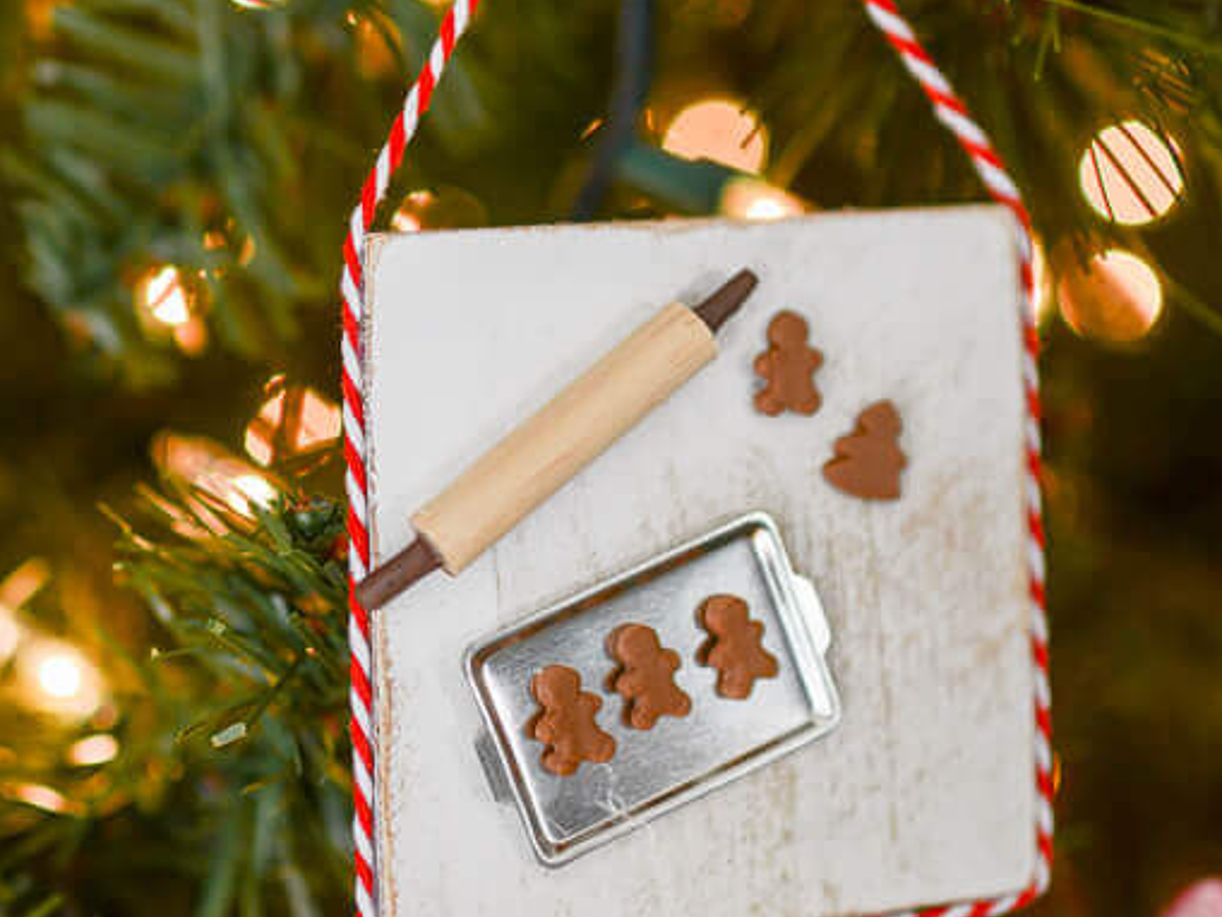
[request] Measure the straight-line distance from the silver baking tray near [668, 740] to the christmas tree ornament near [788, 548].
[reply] That's roughly 0.024 m.
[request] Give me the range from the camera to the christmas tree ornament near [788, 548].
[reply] Its depth is about 0.217 m.
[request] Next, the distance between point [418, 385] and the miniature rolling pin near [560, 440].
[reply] That's roughly 0.016 m.
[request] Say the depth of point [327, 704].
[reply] Depth: 0.225 m.
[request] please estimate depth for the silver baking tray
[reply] I'd estimate 0.211 m.
